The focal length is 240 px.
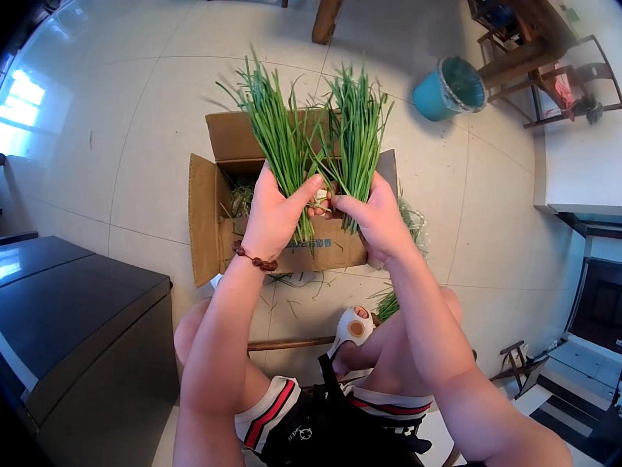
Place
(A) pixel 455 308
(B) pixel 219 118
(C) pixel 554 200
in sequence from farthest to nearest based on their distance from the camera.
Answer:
(C) pixel 554 200 > (B) pixel 219 118 > (A) pixel 455 308

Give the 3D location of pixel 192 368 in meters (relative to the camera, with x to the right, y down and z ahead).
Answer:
(-0.154, 0.170, 0.241)

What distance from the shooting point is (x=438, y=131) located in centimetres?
93.0

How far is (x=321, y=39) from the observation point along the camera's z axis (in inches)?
30.35

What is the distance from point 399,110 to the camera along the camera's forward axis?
2.954 ft

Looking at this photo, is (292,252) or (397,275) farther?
(292,252)

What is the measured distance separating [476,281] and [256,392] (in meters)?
1.18

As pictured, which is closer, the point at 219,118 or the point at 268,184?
the point at 268,184

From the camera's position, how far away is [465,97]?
78.6cm

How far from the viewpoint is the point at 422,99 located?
0.88 meters

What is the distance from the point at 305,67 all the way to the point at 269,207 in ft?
2.83

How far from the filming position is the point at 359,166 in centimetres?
29.1

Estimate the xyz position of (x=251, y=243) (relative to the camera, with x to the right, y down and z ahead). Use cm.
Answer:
(-7.0, 1.2, 27.5)

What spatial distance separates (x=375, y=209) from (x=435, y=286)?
13.4 centimetres

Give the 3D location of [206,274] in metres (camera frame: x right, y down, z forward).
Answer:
(-0.216, 0.085, 0.456)

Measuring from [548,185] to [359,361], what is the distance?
1597mm

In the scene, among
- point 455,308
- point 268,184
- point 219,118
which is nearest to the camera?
point 268,184

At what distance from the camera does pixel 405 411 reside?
0.36 meters

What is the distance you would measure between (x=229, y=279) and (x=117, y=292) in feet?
3.43

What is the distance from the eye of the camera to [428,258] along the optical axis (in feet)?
3.21

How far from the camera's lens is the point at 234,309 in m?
0.27

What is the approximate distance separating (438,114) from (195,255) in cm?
111.7

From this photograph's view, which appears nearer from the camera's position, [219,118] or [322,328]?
[219,118]
